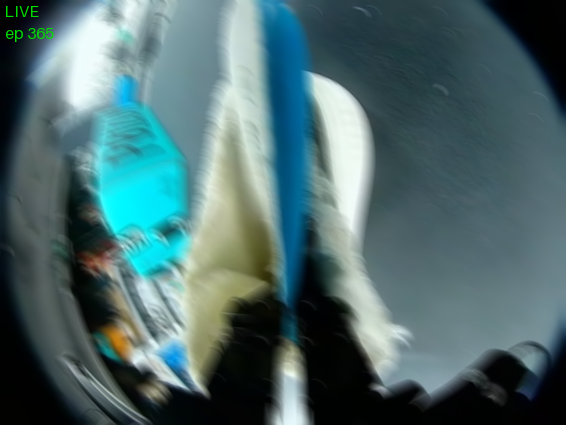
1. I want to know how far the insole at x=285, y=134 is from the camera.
Approx. 4.9 cm.
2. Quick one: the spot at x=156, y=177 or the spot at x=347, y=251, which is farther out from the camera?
The spot at x=156, y=177.
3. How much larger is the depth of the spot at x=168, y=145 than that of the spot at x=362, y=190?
Approx. 15.7 cm.
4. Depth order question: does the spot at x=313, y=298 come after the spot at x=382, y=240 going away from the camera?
No.
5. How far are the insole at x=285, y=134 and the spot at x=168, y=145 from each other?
Approx. 31.7 cm.
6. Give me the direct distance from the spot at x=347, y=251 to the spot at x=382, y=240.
Approx. 3.9 cm.
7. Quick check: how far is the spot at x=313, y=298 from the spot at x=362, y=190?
Approx. 6.7 cm.
